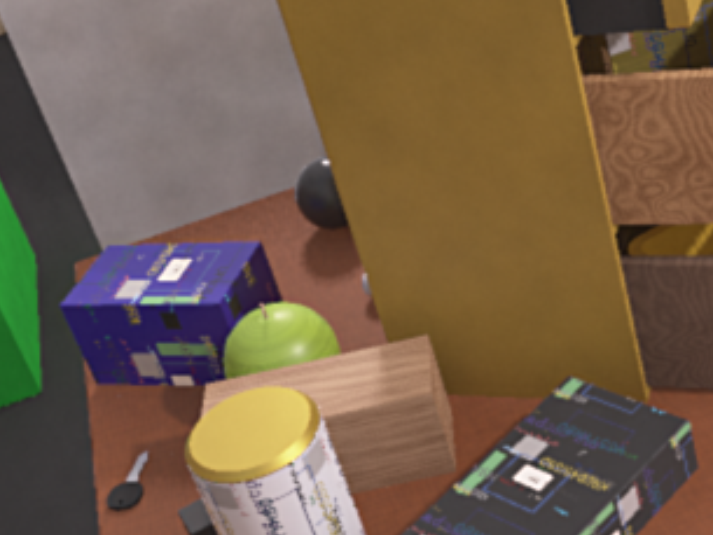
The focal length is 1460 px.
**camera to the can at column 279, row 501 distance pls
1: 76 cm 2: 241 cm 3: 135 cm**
1

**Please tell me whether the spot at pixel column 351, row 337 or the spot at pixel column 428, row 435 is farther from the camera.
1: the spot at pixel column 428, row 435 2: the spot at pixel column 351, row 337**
2

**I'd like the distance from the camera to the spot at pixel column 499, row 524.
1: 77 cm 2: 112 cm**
1

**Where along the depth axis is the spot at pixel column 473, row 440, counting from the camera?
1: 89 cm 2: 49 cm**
1

